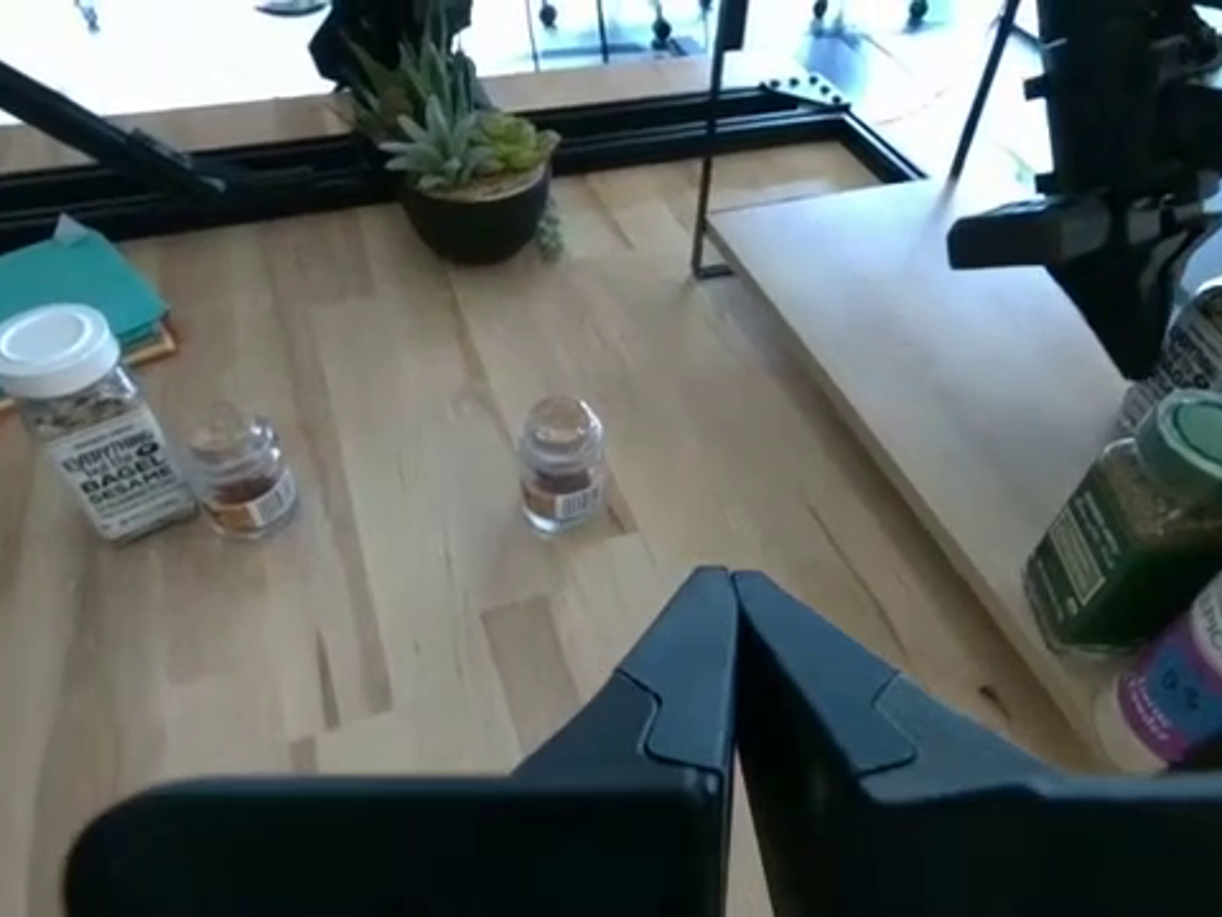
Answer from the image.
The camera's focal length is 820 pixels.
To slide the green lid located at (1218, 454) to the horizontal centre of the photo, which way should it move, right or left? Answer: Left.
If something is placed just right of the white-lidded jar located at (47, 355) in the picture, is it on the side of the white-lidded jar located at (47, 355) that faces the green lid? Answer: Yes.
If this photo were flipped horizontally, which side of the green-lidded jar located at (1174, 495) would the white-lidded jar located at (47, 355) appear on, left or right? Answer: Right.
